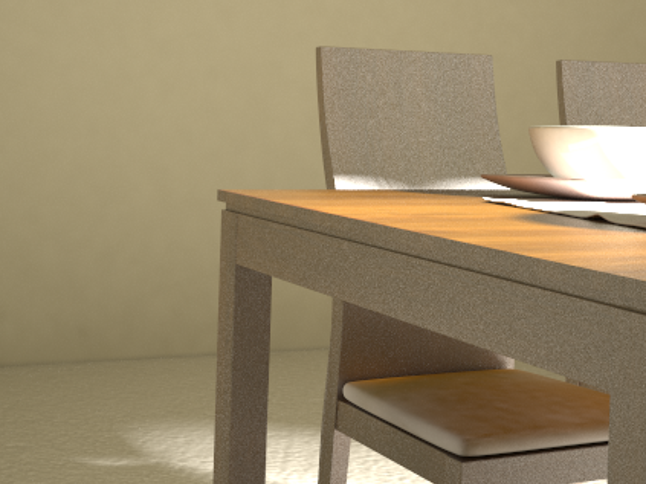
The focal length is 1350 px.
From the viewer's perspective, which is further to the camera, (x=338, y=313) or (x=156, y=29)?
(x=156, y=29)

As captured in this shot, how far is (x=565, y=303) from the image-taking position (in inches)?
48.6

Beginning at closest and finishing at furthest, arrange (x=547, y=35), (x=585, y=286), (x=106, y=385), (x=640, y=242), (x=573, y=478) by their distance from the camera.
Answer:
(x=585, y=286), (x=640, y=242), (x=573, y=478), (x=106, y=385), (x=547, y=35)

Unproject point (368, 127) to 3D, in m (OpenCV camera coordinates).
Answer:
(0.08, -0.19, 2.29)

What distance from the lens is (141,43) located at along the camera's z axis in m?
4.62

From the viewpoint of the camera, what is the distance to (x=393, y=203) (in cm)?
184

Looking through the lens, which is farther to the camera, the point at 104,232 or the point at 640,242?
the point at 104,232

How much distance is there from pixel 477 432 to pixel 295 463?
1637mm

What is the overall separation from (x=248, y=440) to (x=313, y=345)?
304 centimetres

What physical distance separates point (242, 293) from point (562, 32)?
367cm

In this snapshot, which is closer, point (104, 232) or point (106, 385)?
point (106, 385)

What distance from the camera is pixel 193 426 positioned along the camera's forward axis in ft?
12.6

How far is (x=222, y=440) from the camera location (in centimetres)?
201

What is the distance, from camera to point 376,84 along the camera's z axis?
2.31 metres

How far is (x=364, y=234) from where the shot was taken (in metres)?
1.58

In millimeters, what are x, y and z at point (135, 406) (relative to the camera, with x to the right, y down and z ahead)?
(-554, 482, 4047)

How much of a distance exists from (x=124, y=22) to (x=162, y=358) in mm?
1177

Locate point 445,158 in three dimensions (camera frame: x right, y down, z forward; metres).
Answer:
(0.21, -0.15, 2.35)

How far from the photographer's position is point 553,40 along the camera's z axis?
5.34 metres

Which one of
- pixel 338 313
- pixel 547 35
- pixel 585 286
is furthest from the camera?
pixel 547 35

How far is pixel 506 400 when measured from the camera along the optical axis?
2061 millimetres

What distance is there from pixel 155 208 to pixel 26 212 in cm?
45

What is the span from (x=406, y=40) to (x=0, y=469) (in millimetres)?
2415
